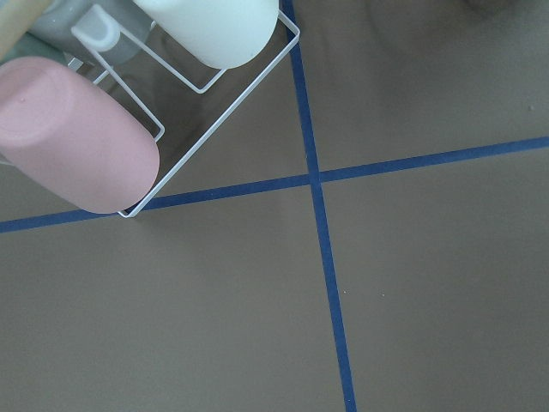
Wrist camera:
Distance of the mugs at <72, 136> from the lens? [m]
Roughly 0.216 m.
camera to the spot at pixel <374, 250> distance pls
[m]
Roughly 0.362 m.
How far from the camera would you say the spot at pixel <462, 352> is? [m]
Roughly 0.362 m.
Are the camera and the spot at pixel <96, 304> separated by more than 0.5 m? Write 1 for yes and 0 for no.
0
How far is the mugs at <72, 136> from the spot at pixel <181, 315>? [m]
Roughly 0.200 m.
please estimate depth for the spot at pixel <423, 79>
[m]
Roughly 0.362 m.
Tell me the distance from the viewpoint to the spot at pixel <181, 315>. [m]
Roughly 0.361 m.
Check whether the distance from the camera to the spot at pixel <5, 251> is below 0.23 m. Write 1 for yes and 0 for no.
0
